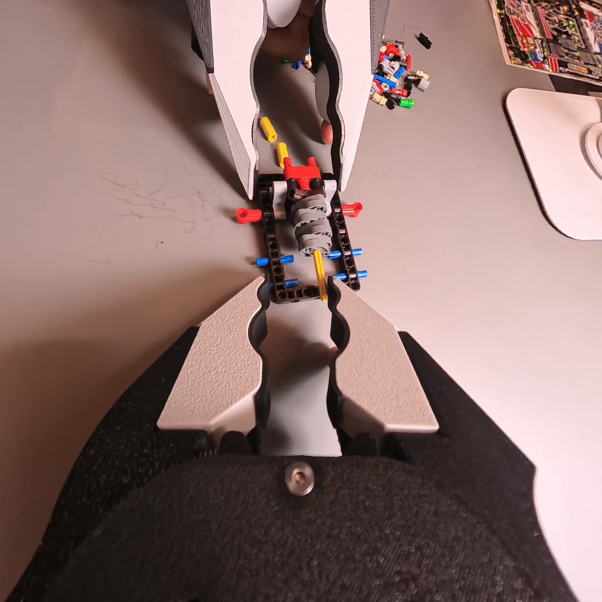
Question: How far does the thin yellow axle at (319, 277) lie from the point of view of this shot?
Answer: I'd say 0.146 m.

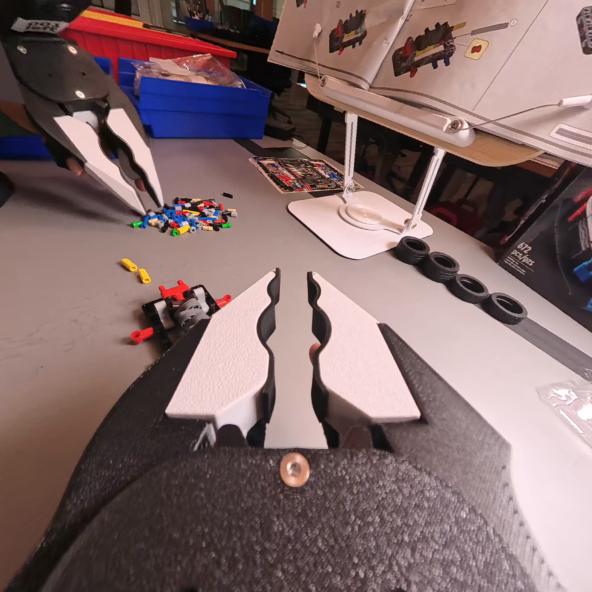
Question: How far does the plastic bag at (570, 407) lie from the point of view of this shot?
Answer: I'd say 0.226 m.

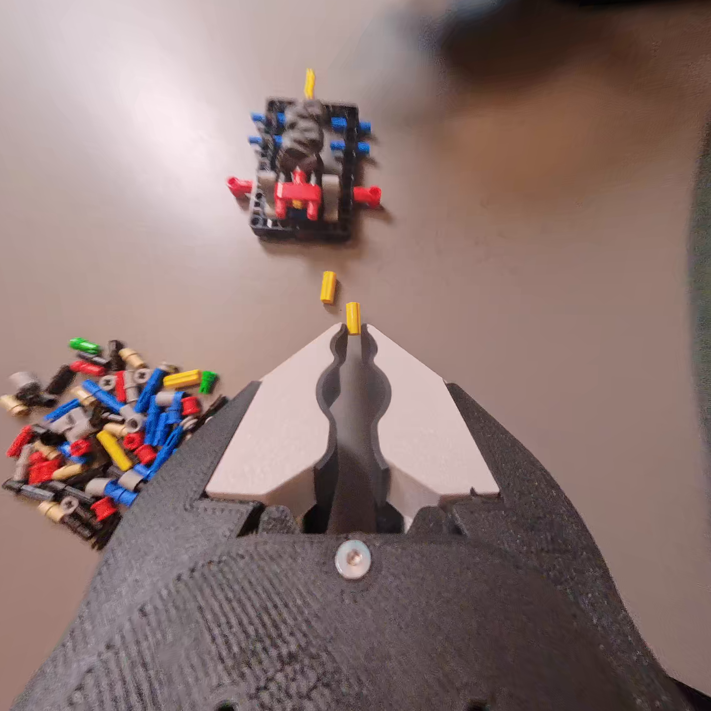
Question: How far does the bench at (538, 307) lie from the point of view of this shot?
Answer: I'd say 0.172 m.

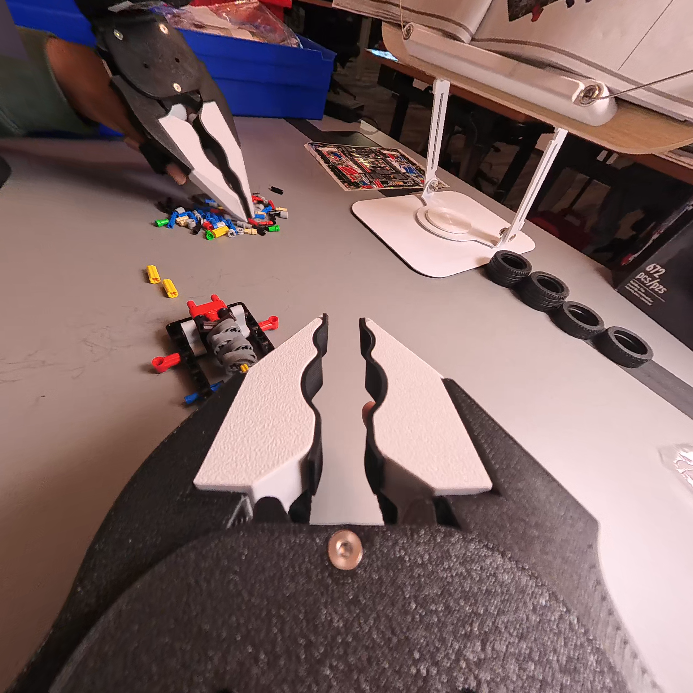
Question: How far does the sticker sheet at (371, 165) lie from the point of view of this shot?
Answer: I'd say 0.494 m.

